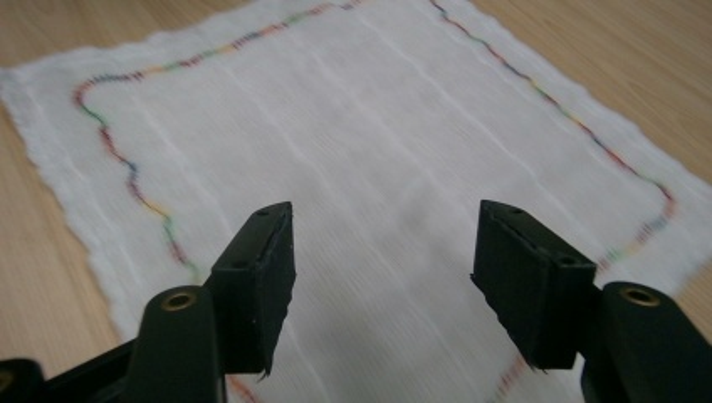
What distance is there between the white weave at pixel (378, 136) and the surface at (489, 31)? No need to be exact.
0.14 meters
I need to know which is nearer the camera, the surface at (489, 31) or the surface at (390, 212).
the surface at (390, 212)
Estimate how far from the lens the white weave at pixel (378, 136) is. No need to be exact.
0.20 meters
The surface at (691, 198) or the surface at (560, 17), farther from camera?
the surface at (560, 17)
Compare the surface at (580, 294) with the surface at (19, 131): which one is closer to the camera?
the surface at (580, 294)
Could you tell me how far apart the surface at (560, 17) and the surface at (691, 198) really are? No need to be exact.
0.16 meters
Any idea how far the surface at (19, 131) is from the surface at (94, 259)? No need to be exact.
0.08 meters
How far do you reckon the surface at (390, 212) is from the surface at (580, 294)? No need to be exact.
0.11 meters
